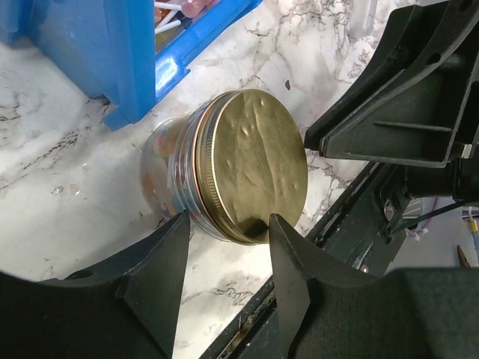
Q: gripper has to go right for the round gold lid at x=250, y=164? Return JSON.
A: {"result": true}
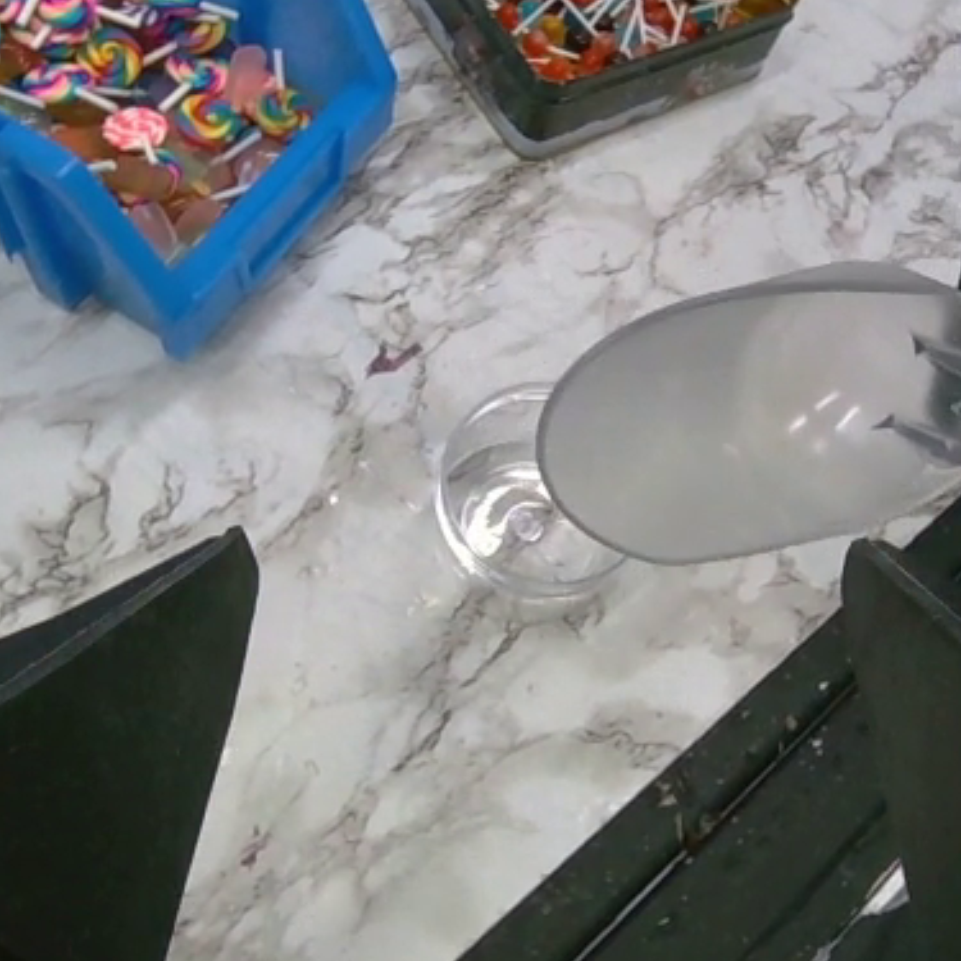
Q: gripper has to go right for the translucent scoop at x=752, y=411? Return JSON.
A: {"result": true}
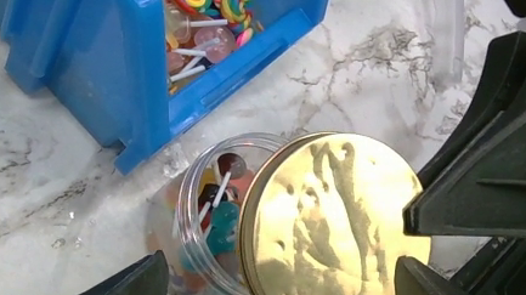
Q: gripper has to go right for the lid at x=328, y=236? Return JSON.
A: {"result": true}
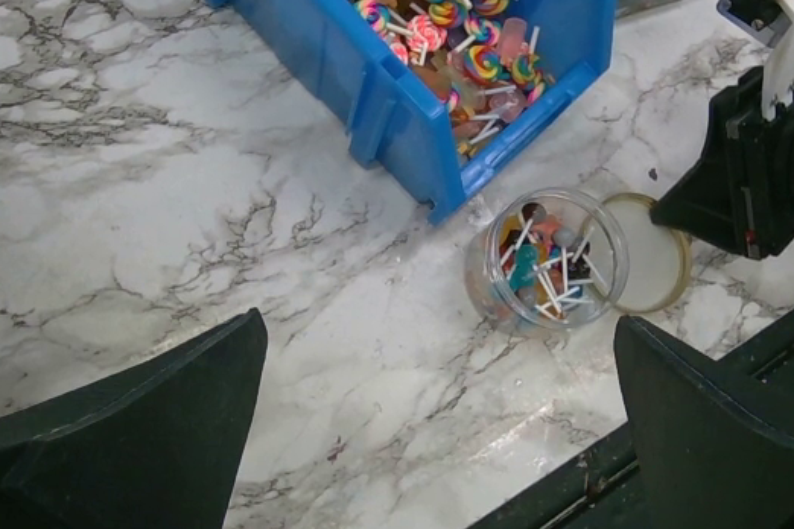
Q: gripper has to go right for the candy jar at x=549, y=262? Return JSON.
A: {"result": true}
